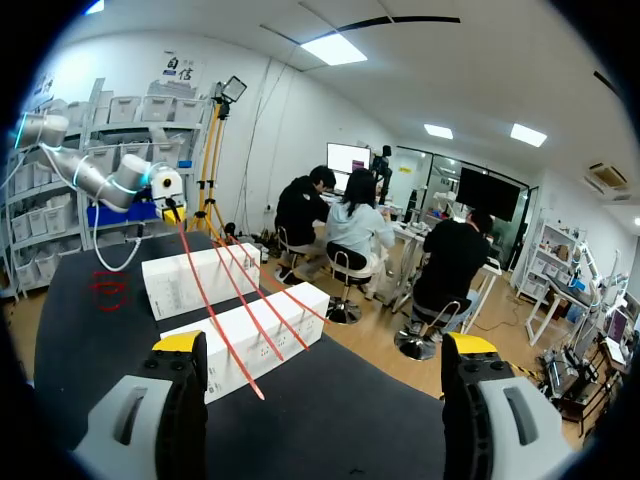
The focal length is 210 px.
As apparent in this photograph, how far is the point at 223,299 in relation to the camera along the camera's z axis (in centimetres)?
44.0

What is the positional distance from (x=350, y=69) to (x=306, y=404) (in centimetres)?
332.6

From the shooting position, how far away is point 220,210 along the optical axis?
2404mm

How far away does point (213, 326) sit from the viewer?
0.236 metres

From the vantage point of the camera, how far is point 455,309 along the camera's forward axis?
1089 millimetres

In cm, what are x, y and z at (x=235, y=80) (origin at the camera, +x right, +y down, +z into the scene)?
(-76.4, -139.7, 126.9)

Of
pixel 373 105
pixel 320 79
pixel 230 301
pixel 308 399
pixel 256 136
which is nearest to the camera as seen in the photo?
pixel 308 399

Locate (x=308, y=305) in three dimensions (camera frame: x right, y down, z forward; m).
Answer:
(-0.027, 0.098, 0.329)

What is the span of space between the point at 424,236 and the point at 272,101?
254.3cm

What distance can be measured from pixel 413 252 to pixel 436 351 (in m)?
0.881

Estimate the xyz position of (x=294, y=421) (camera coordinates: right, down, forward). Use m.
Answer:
(-0.044, 0.254, 0.221)

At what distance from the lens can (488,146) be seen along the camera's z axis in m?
3.109

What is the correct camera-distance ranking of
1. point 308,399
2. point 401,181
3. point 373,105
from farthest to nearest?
point 401,181 > point 373,105 > point 308,399

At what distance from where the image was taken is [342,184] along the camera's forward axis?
8.561ft

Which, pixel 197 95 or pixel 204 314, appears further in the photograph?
pixel 197 95

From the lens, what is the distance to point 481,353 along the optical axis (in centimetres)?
5.8

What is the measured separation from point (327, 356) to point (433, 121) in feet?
14.670

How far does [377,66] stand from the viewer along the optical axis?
1932mm

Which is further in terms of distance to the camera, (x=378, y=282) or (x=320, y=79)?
(x=320, y=79)

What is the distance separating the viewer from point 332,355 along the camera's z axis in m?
0.364

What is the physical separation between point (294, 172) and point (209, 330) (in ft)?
10.417

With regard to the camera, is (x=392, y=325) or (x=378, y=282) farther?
(x=378, y=282)

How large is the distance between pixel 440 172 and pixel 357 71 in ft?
12.271
